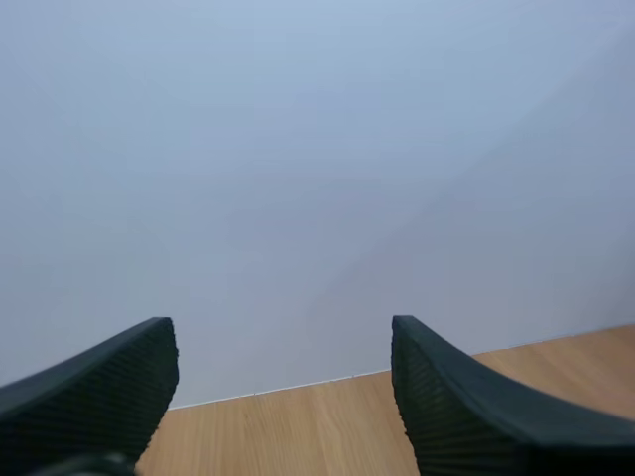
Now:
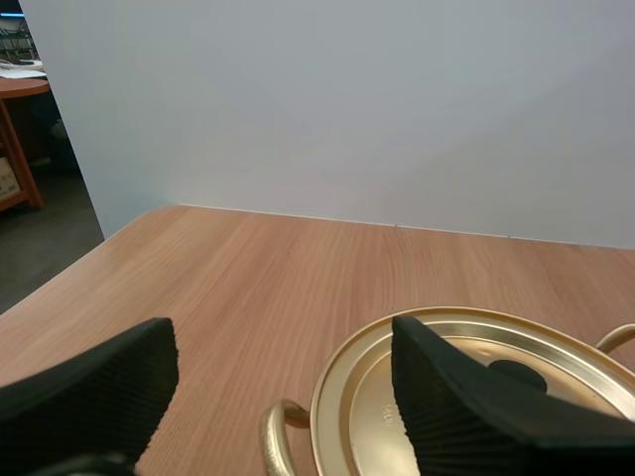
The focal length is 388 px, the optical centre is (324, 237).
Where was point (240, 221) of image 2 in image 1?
hidden
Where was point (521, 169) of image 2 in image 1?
[346, 326]
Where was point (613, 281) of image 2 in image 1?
hidden
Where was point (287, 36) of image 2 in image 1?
[103, 269]
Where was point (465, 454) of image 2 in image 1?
on the gripper
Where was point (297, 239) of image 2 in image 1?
[158, 448]
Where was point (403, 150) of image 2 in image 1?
[243, 335]
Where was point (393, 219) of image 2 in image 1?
[250, 388]
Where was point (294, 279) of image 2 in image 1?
out of view
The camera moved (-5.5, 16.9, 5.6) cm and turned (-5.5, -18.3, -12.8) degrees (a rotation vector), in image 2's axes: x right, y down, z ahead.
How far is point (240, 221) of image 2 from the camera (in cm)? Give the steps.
Same point in image 1: hidden, so can't triangulate
Depth: about 50.4 cm
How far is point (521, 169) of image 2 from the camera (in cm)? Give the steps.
Same point in image 1: (346, 326)
Lens distortion: small
Without the rotation = (346, 326) rotated by (5.5, 18.3, 12.8) degrees = (457, 309)
Shift in y = 309 - 169 = 140 px
Pixels from centre = 309 - 237 = 72 px
Depth = (focal length * move down - pixels from centre * move ahead) / shift = (388 * 16.9 - 72 * 5.6) / 140 = (6557.2 - 403.2) / 140 = 6154 / 140 = 44.0 cm
